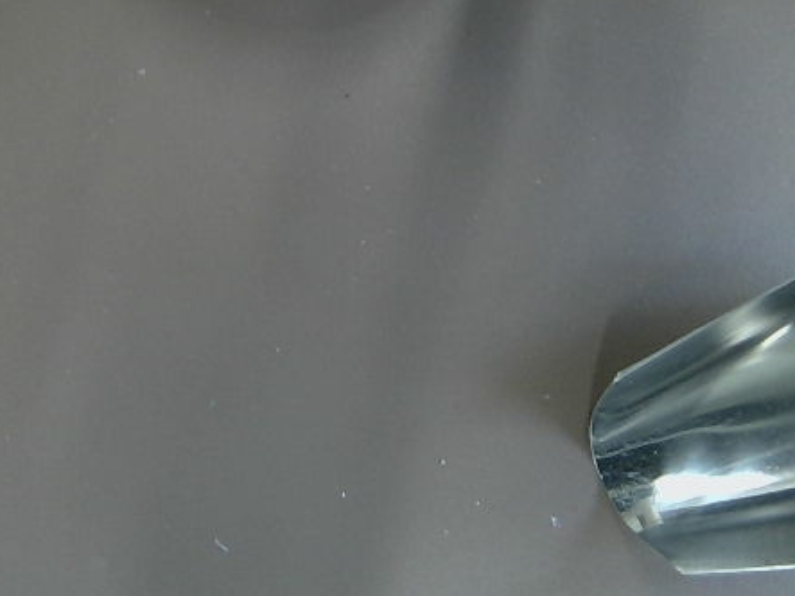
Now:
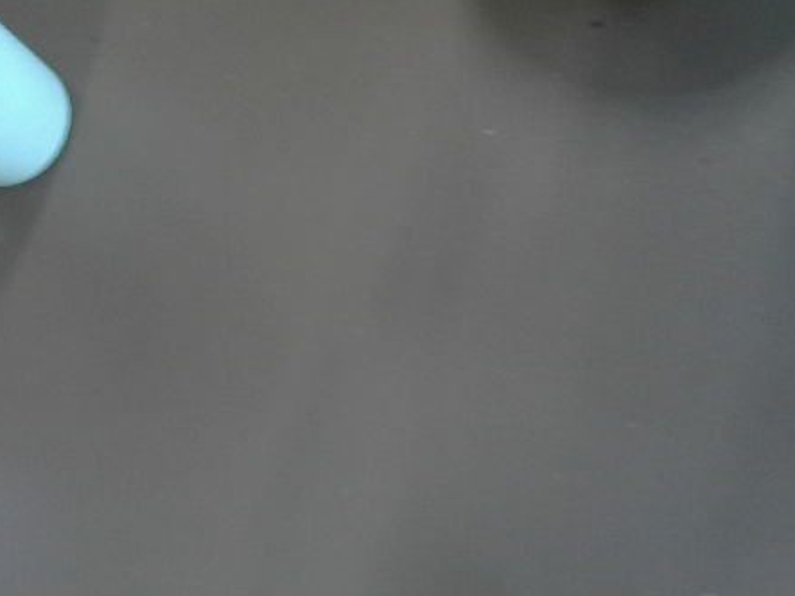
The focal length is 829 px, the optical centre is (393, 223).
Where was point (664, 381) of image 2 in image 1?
[312, 305]
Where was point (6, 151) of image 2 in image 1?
out of view
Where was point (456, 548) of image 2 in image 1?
[124, 478]
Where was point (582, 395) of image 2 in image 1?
[238, 325]
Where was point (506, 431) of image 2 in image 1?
[168, 364]
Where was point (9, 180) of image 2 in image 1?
out of view
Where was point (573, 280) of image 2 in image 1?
[228, 216]
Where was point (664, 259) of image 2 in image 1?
[312, 191]
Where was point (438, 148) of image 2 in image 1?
[93, 88]
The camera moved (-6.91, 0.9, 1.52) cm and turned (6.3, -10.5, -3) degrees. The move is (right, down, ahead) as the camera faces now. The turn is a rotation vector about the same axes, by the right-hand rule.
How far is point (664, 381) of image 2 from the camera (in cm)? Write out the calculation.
In image 1: (312, 305)
Lens distortion: small
Without the rotation = (312, 305) rotated by (-6.3, 10.5, 3) degrees = (458, 398)
Disparity in x = 458 - 664 = -206 px
Pixels from centre = 458 - 393 = 65 px
Depth = (focal length * move right - pixels from centre * move ahead) / disparity = (829 * (-6.91) - 65 * 1.52) / (-206) = (-5728.39 - 98.8) / (-206) = -5827.19 / (-206) = 28.3 cm
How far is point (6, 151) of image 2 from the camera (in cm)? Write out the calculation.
In image 1: out of view, so can't triangulate
Depth: about 32.0 cm
